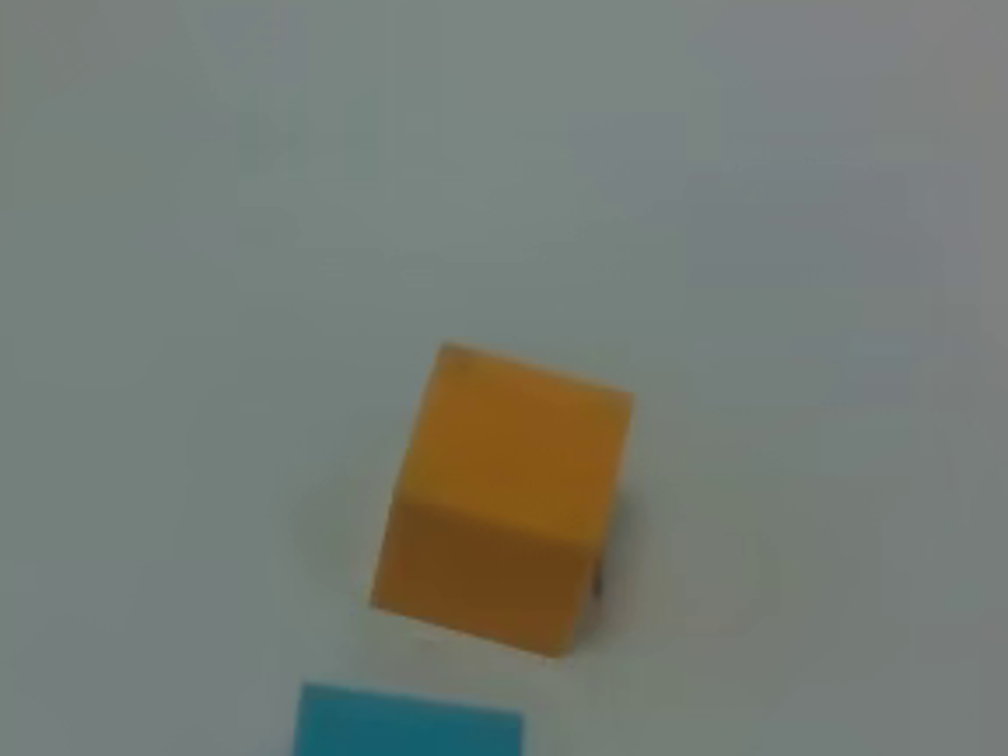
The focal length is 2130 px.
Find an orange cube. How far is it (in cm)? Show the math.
Pixel: (505, 488)
Edge pixels: (468, 630), (540, 374)
Size in the image = √((540 - 468)² + (630 - 374)²) = 266 px
Actual size ≈ 5.3 cm
Depth = focal length · actual size / size in the image = 2130 · 5.3 / 266 = 42.4 cm
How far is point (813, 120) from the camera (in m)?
0.529
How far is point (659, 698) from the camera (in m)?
0.422
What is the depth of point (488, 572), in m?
0.410
